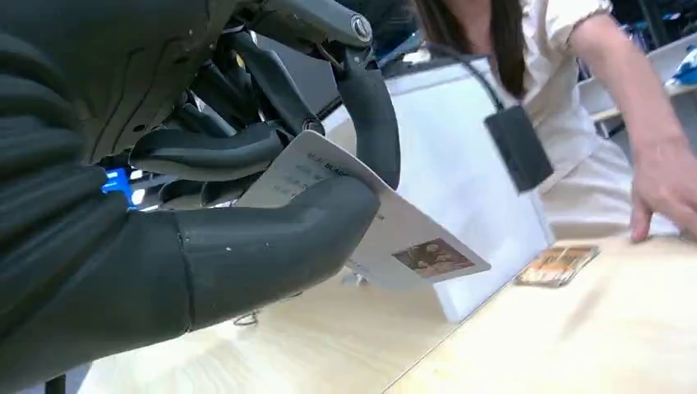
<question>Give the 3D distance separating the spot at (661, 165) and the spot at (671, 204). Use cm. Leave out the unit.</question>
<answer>4</answer>
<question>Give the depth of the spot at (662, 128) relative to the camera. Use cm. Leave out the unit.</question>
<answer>36</answer>
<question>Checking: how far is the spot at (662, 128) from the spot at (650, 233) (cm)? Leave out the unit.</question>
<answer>11</answer>
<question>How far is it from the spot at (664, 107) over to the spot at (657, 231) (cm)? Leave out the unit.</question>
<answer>13</answer>
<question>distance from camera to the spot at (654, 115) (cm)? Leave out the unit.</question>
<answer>37</answer>
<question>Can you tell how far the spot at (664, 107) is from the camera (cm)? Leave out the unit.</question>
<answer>37</answer>
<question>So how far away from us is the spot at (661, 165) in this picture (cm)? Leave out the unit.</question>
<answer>35</answer>
